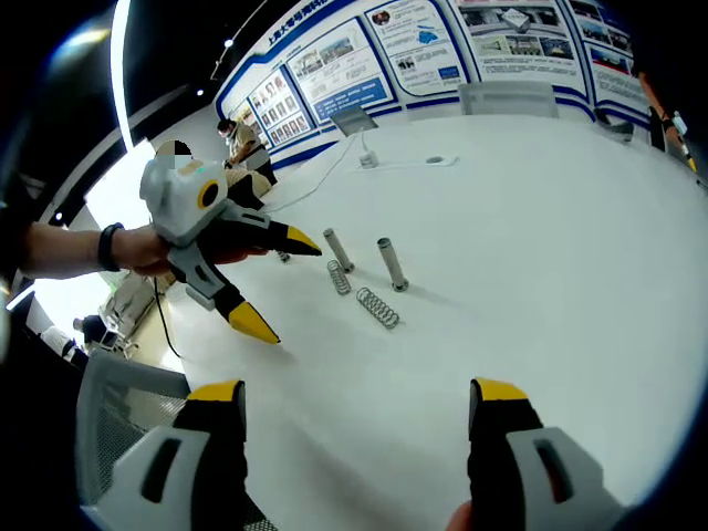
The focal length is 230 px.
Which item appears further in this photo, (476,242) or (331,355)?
(476,242)

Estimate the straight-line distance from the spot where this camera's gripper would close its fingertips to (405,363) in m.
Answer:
0.06

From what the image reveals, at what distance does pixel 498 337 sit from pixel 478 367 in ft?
0.10

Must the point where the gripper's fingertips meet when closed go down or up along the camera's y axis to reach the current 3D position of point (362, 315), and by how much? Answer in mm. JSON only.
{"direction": "up", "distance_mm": 22}

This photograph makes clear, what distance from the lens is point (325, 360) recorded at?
199 mm

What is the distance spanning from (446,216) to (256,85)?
147.02 inches

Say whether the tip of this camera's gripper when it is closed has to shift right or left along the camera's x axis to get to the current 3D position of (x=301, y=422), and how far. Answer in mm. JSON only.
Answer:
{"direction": "left", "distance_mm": 51}

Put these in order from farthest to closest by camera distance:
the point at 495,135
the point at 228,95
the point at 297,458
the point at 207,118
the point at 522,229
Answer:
the point at 207,118 > the point at 228,95 > the point at 495,135 > the point at 522,229 > the point at 297,458

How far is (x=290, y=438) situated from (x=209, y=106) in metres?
5.25

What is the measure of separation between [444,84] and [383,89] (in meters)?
0.62

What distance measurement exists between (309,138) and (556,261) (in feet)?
10.80

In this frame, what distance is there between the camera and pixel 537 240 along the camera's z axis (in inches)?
7.65

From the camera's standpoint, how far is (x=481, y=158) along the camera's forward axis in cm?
37.5

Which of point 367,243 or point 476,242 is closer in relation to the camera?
point 476,242

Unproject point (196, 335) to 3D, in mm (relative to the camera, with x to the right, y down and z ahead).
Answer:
(-274, 104, 314)

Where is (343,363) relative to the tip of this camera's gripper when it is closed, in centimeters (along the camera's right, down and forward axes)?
(-1.7, 1.5, 6.4)

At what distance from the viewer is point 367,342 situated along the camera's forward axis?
0.20 m

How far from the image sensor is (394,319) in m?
0.20

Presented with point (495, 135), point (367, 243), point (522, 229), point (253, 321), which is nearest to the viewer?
point (253, 321)

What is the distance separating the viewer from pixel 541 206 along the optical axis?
22.5 centimetres

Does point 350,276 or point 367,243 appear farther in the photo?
point 367,243

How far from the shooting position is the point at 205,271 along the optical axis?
17.5 centimetres

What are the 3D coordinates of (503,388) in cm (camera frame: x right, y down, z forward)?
(6.3, 5.0, 7.8)

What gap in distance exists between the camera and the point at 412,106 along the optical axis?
5.803ft

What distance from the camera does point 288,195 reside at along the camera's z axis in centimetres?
64.9

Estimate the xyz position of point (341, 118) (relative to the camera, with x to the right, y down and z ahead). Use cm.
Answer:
(-15.2, -134.5, 169.2)

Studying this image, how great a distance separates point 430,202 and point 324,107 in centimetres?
273.9
